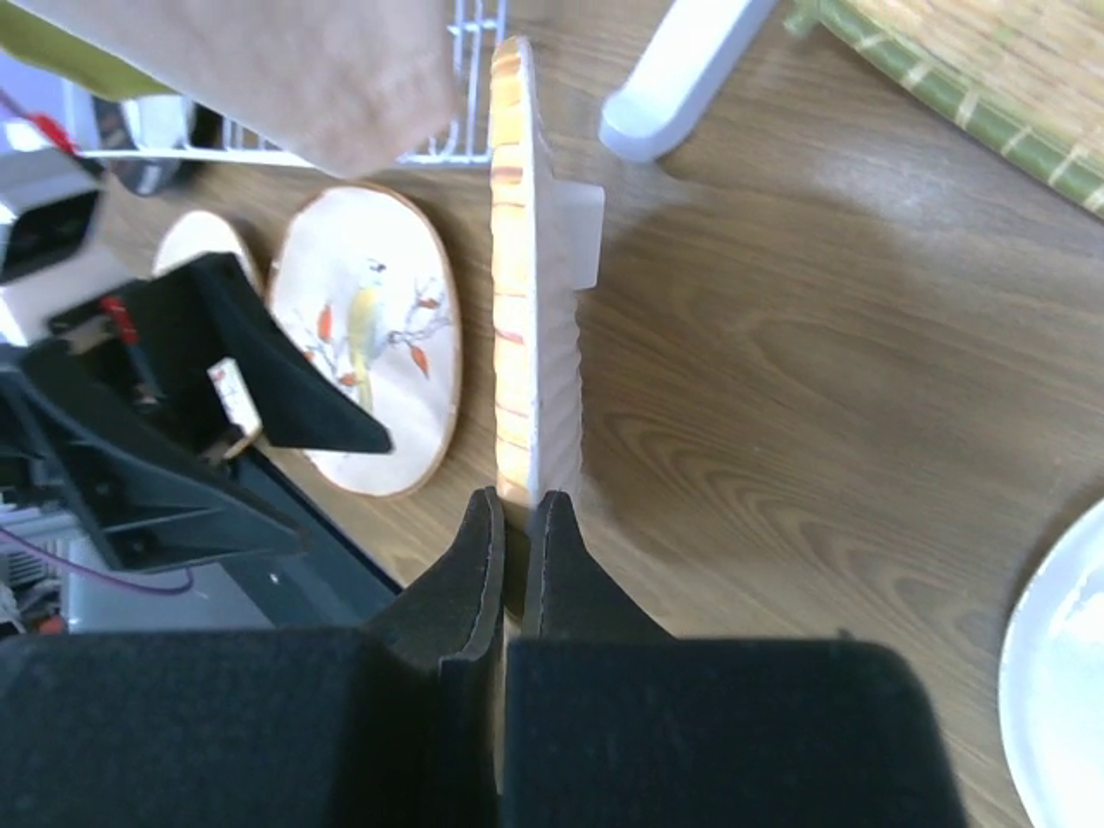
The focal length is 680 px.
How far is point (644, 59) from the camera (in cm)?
28.1
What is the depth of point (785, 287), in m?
0.278
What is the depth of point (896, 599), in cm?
26.7
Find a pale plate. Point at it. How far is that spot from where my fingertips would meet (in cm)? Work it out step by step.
Where the fingertips would meet: at (528, 507), depth ~ 14.9 cm
Pale plate: at (363, 292), depth ~ 43.4 cm
Ahead = object depth - fingertip depth = 43.4 - 14.9 = 28.5 cm
Right of the fingertips ~ -11.8 cm
Down from the fingertips ~ -10.0 cm
Distance = sqrt(ahead**2 + right**2 + down**2) = sqrt(28.5**2 + (-11.8)**2 + (-10.0)**2) = 32.4 cm
